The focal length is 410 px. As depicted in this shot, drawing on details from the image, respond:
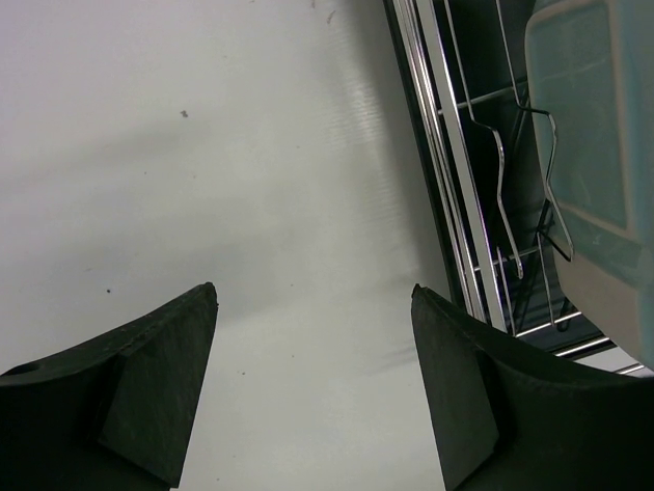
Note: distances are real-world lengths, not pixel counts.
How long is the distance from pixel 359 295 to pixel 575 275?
15.8 cm

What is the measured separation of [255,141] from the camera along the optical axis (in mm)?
296

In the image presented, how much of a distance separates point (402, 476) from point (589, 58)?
0.374 m

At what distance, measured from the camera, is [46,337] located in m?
0.321

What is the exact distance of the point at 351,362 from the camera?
0.349m

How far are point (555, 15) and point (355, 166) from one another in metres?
0.157

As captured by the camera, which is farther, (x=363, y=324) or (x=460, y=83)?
(x=363, y=324)

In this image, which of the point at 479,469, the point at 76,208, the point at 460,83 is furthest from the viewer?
the point at 76,208

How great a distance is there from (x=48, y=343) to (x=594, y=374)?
0.372 metres

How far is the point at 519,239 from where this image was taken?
0.278m

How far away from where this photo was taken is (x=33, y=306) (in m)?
0.314

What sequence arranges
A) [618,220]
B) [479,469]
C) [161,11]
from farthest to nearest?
[161,11] > [618,220] > [479,469]

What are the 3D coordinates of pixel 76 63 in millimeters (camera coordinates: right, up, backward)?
(-169, 123, -274)

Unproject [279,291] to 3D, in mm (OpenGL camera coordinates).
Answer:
(-38, -37, -327)

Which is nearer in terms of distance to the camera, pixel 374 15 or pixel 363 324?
pixel 374 15

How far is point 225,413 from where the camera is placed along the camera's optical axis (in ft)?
1.157

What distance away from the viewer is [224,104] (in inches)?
11.33

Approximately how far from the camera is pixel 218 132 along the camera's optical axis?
29.2 cm

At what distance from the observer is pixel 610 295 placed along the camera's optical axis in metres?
0.195

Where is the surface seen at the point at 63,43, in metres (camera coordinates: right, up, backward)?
(-0.175, 0.135, -0.270)

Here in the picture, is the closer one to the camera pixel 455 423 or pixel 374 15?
pixel 455 423

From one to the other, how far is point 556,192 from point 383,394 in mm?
227

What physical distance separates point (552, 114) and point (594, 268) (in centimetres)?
8.1
